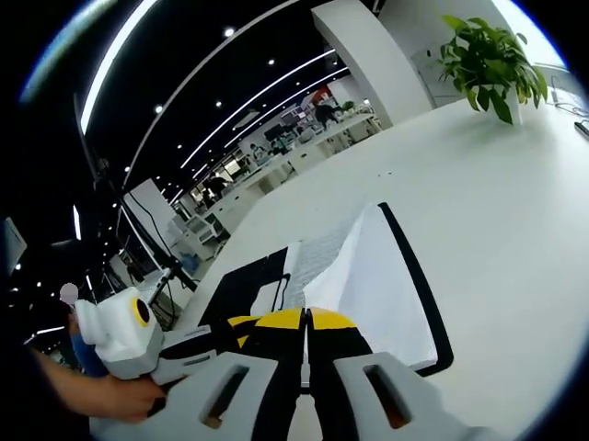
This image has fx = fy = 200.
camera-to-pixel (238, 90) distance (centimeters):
373.3
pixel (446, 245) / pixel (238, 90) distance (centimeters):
514.4
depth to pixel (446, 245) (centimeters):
20.2
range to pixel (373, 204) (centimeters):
39.2
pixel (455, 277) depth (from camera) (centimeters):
16.4
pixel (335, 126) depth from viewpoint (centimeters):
284.1
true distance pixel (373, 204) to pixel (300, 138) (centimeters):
405.1
